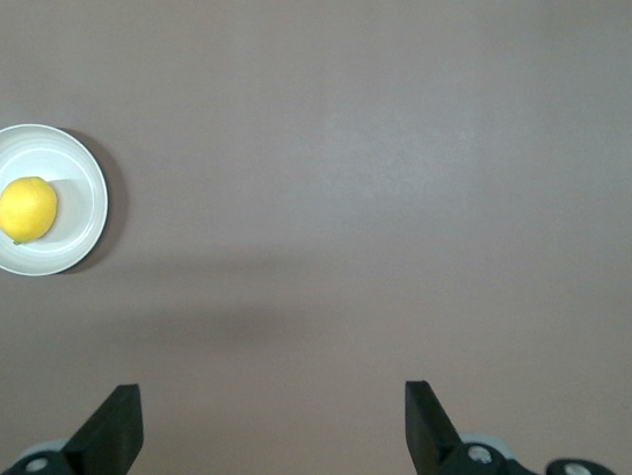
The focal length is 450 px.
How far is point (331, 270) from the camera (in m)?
0.596
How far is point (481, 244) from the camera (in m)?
0.591
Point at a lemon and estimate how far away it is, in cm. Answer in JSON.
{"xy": [27, 204], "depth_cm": 54.9}
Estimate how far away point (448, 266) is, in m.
0.593
